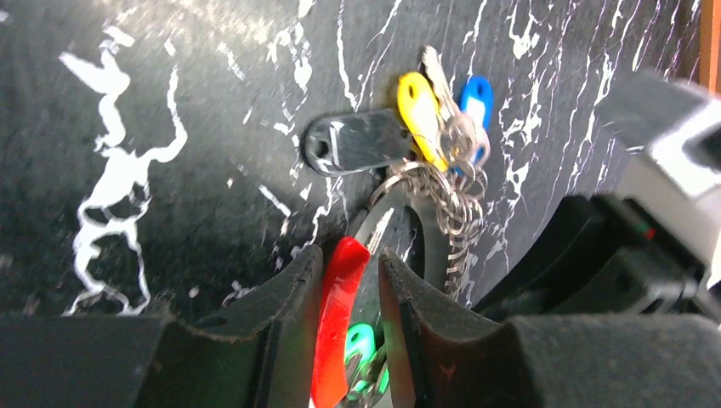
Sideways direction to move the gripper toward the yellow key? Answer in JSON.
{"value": "right"}

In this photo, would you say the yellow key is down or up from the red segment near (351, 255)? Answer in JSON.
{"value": "up"}

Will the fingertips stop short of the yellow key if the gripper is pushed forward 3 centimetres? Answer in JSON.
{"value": true}

